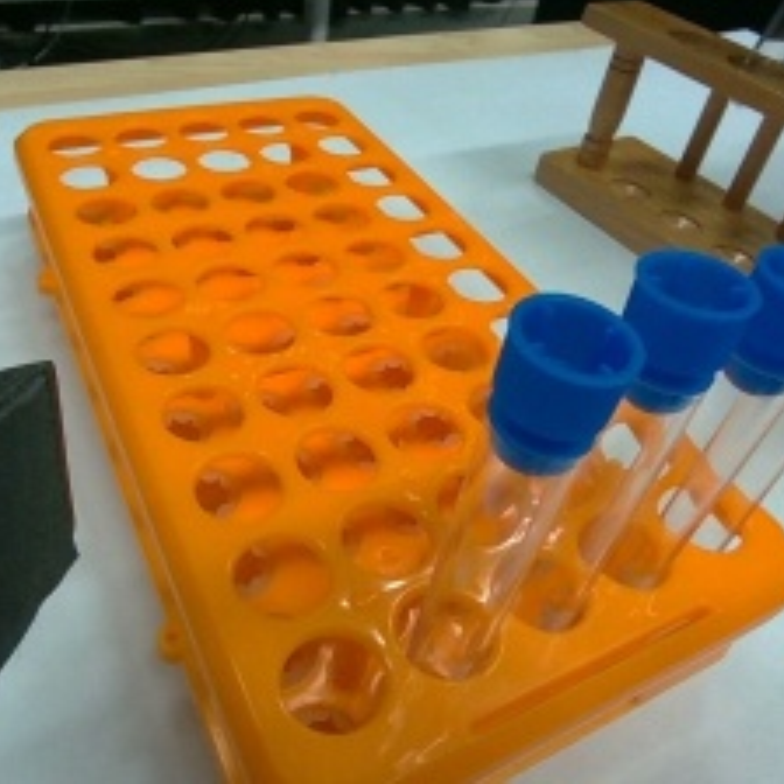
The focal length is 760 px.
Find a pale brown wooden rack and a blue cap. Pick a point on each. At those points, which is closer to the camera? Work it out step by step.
Pale brown wooden rack: at (638, 190), depth ≈ 35.7 cm
Blue cap: at (561, 418), depth ≈ 8.9 cm
Compare the depths: 8.9 < 35.7
Closer to the camera: blue cap
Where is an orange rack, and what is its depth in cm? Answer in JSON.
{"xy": [281, 292], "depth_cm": 20.8}
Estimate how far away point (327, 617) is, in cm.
13.8
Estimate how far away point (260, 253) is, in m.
0.220
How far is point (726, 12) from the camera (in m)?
1.245
